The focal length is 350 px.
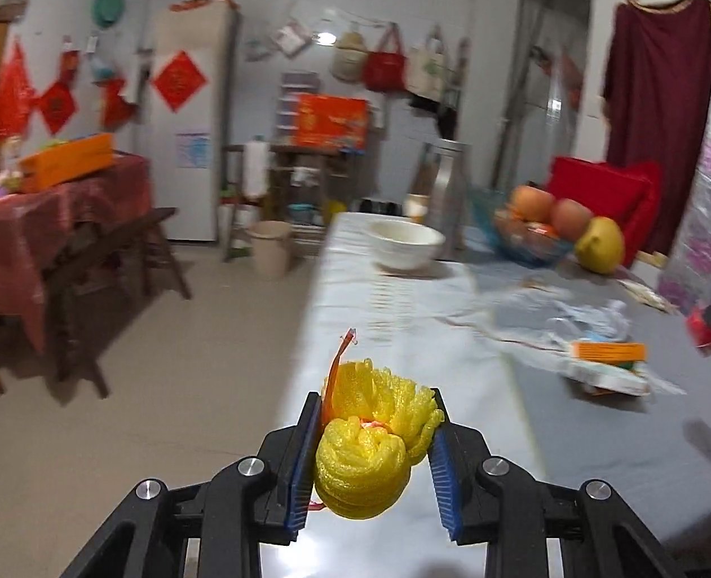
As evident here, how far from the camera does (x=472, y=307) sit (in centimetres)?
45.5

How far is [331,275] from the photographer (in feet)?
1.66

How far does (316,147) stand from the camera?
198.2 cm

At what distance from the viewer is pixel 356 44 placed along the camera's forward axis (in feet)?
6.49

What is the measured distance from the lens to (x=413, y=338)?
380mm

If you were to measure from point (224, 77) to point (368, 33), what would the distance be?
3.383 ft

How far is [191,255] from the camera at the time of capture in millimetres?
2234

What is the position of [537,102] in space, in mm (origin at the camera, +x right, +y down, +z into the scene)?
(1291, -1388, 2008)

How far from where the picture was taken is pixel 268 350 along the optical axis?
1.44 metres

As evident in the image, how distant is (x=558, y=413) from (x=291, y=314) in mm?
1524

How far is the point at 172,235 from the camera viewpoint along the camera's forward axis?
2.36 meters

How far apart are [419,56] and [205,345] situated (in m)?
2.20

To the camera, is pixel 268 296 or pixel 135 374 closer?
pixel 135 374

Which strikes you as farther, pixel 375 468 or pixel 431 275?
pixel 431 275

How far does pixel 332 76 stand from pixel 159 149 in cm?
131.0

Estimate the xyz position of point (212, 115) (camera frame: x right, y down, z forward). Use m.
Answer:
(-0.945, -1.145, 1.946)
